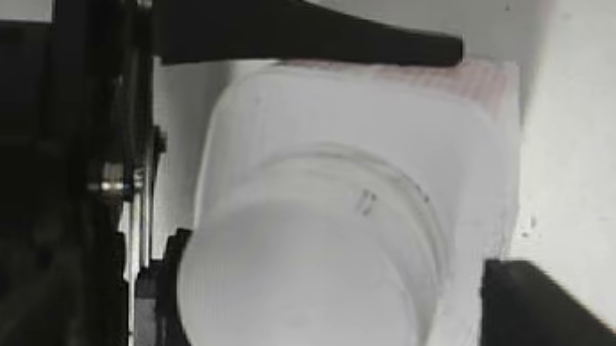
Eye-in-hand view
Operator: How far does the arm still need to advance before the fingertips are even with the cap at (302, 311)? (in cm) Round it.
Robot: about 1 cm
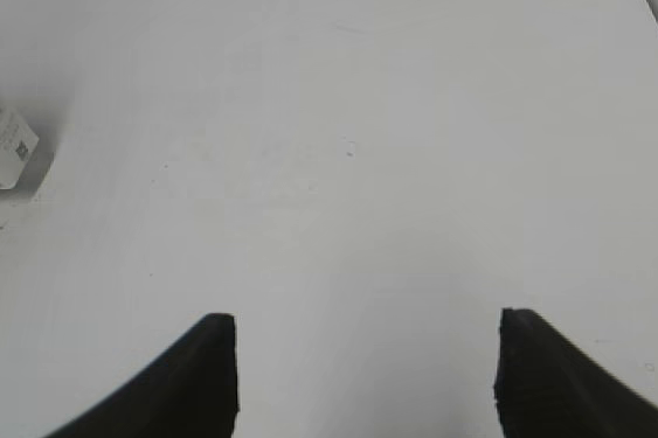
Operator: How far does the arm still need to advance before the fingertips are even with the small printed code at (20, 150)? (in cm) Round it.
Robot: about 32 cm
